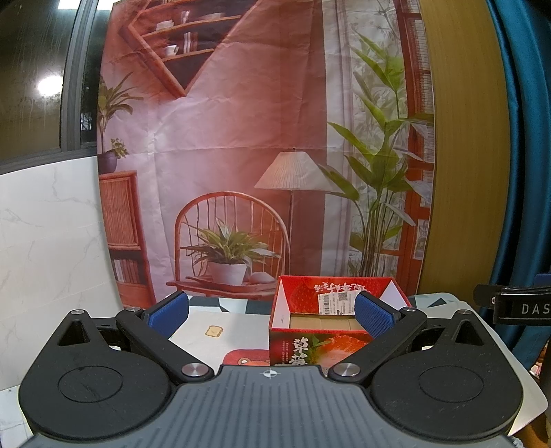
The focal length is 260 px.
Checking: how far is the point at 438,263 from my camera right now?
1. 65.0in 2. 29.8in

2

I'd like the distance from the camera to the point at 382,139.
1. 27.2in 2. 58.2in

1

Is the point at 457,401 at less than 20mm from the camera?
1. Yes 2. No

2

